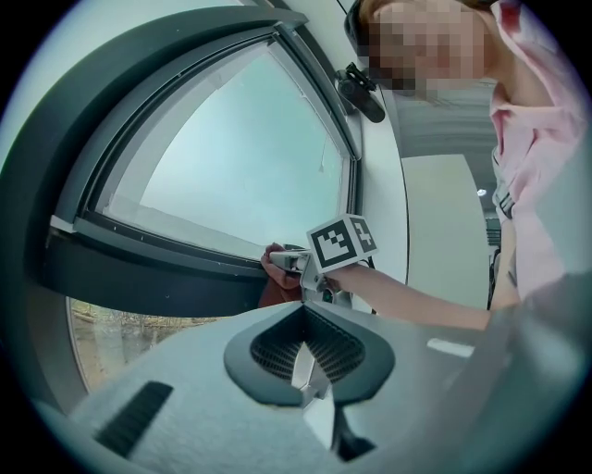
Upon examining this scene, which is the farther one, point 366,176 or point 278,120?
point 366,176

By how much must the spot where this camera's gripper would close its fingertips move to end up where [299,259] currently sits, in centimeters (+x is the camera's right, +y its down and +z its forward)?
(-0.8, -1.2, 11.7)

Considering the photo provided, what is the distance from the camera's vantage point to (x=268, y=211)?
37.1cm

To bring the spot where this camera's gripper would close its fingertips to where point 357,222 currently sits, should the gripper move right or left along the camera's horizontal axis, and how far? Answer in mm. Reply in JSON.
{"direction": "right", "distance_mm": 74}

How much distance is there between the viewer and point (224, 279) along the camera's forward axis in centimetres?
20.8

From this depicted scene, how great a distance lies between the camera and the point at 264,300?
0.257m

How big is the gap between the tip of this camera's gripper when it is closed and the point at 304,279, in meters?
0.095

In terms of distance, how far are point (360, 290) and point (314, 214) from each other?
1.333 feet

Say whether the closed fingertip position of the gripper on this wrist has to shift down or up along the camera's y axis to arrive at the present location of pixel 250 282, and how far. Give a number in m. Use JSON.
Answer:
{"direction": "down", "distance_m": 0.038}

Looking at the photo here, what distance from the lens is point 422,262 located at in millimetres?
531

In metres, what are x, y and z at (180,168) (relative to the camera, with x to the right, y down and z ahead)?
(-0.216, -0.121, 0.195)

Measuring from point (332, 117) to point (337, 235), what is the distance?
2.310ft

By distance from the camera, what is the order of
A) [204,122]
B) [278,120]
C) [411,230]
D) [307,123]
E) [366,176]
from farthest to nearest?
[366,176]
[411,230]
[307,123]
[278,120]
[204,122]

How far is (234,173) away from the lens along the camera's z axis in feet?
0.938

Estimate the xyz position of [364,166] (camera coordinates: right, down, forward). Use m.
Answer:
(0.440, -0.460, 0.840)

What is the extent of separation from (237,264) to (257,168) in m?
0.246

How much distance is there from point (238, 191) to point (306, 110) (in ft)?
1.757

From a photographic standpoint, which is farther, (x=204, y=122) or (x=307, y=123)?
(x=307, y=123)

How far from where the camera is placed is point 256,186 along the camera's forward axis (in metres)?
0.336

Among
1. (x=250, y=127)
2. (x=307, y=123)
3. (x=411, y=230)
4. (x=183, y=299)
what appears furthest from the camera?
(x=411, y=230)

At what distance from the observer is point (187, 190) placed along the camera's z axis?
0.210 m

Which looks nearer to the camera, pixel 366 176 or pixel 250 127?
pixel 250 127

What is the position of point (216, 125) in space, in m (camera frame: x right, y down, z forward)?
(-0.182, -0.240, 0.236)

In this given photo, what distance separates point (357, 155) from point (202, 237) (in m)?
0.942

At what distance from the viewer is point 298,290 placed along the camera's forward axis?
0.237m

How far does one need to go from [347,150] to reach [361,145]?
233 mm

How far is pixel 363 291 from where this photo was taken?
195mm
